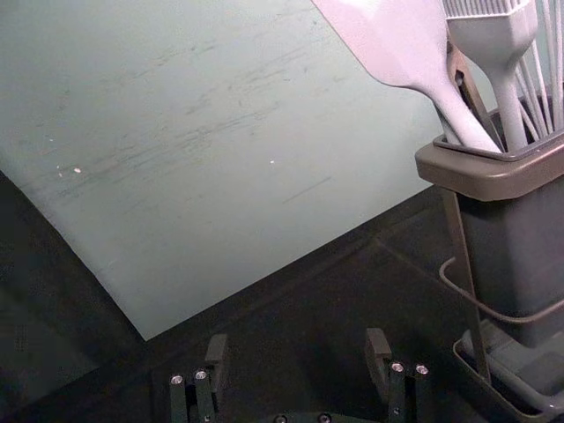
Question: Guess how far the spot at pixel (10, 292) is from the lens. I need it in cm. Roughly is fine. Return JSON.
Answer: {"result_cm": 52}

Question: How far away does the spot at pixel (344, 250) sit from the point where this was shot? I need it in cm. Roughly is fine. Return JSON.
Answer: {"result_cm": 41}

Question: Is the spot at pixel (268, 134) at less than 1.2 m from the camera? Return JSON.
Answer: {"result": true}

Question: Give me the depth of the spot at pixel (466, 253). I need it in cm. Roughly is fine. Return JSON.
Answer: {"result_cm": 19}

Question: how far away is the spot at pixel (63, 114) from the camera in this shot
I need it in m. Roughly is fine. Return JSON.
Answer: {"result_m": 0.56}

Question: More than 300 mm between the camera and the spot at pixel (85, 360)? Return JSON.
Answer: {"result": true}

